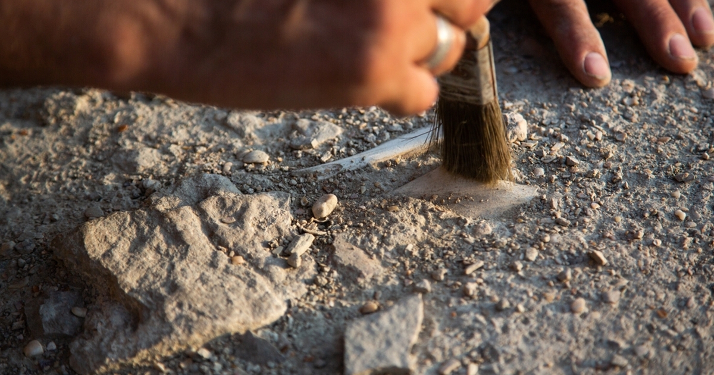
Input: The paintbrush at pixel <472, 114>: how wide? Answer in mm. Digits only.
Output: 29
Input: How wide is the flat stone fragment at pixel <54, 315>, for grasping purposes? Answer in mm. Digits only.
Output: 24
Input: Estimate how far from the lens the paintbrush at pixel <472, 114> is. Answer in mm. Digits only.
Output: 378
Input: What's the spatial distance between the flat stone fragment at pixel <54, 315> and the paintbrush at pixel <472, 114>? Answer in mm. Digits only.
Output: 196
